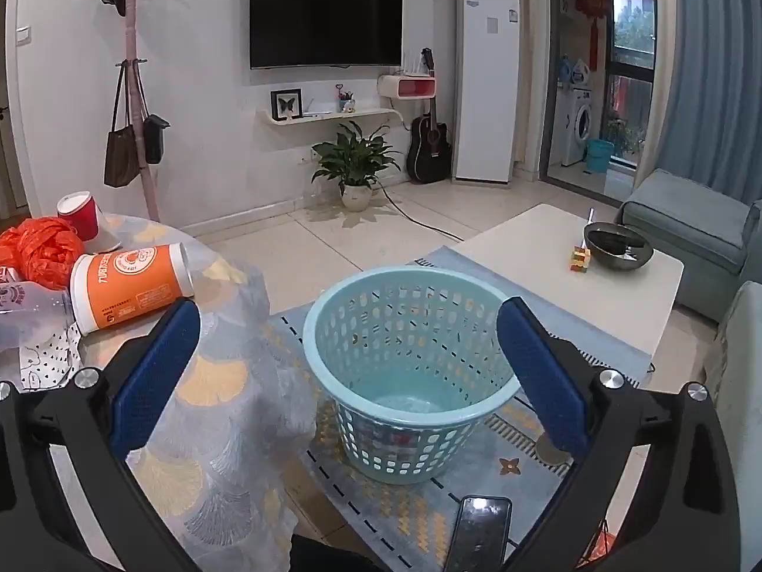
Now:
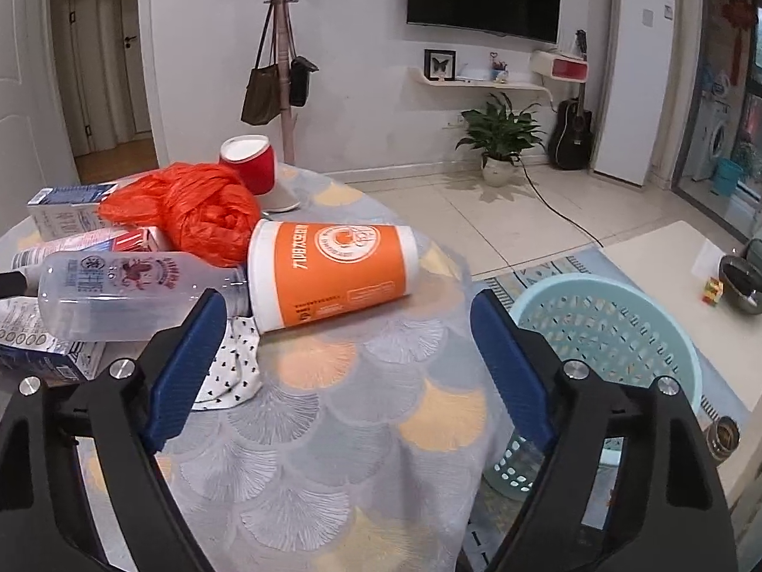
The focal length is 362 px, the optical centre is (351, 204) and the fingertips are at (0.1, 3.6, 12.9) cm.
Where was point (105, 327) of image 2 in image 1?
out of view
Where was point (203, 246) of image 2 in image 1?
[42, 276]
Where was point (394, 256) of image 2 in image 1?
[166, 265]
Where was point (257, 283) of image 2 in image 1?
[76, 298]
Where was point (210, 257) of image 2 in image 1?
[48, 284]
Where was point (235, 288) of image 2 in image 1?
[63, 303]
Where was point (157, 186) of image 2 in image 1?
[13, 237]
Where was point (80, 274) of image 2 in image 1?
out of view
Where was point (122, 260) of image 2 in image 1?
out of view
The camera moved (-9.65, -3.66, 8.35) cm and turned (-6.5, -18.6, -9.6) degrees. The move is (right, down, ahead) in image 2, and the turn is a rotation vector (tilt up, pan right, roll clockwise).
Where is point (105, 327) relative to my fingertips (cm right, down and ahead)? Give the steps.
Match in image 1: out of view, so can't triangulate
Depth ≈ 17.3 cm
Right of the camera ≈ -15.0 cm
Down from the camera ≈ 7.5 cm
From the fingertips = (right, down, depth) - fingertips = (-15.0, 7.5, 17.3) - (0.1, 3.6, 12.9) = (-15.1, 3.9, 4.4) cm
Would closing now pinch that exact spot? no
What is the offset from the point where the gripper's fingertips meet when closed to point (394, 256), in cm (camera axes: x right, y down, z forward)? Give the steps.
Match in image 1: (166, 265)
Lens distortion: too large to triangulate
Depth ≈ 24.3 cm
Right of the camera = (x - centre x) × depth / focal length = (394 - 351) × 24.3 / 362 = 2.9 cm
Down from the camera = (y - centre y) × depth / focal length = (256 - 204) × 24.3 / 362 = 3.5 cm
From the fingertips = (right, down, depth) - fingertips = (2.9, 3.5, 24.3) - (0.1, 3.6, 12.9) = (2.8, -0.1, 11.4) cm
Would closing now pinch that exact spot? no
